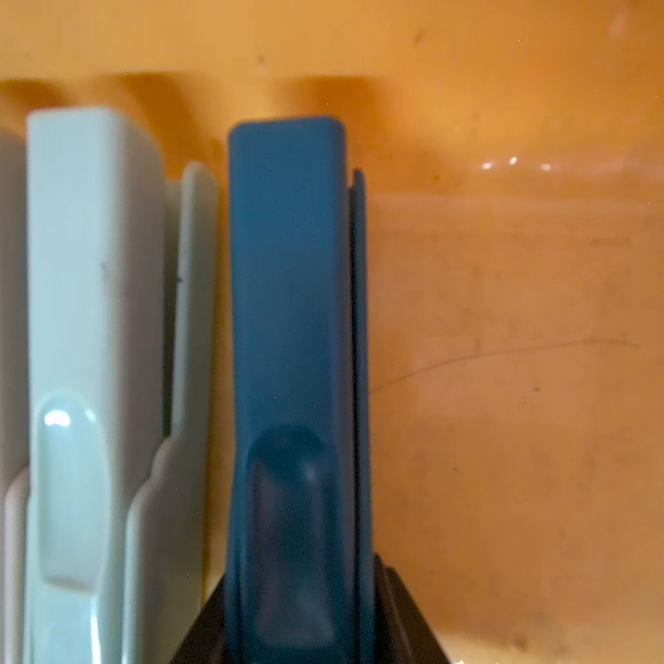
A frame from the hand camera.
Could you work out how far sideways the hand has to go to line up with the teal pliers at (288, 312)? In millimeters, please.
Left: 6 millimetres
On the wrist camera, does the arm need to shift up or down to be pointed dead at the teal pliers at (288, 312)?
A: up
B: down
A: up
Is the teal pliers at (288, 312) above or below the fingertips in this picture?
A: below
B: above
B: above
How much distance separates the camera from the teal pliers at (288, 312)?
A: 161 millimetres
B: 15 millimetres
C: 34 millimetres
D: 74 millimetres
D: 74 millimetres
